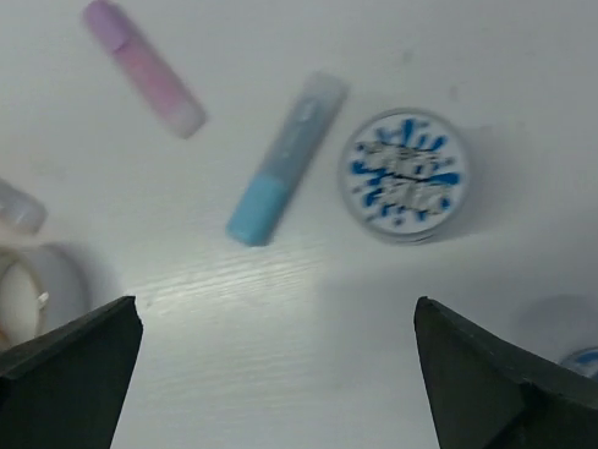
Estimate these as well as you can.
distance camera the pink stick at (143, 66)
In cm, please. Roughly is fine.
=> 32 centimeters
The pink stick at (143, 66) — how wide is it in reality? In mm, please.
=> 26 millimeters
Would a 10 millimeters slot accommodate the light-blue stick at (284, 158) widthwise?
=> no
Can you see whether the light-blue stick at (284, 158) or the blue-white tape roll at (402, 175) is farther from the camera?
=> the light-blue stick
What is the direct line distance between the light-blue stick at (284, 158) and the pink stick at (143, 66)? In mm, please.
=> 120 millimeters
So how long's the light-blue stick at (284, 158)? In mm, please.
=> 120 millimeters
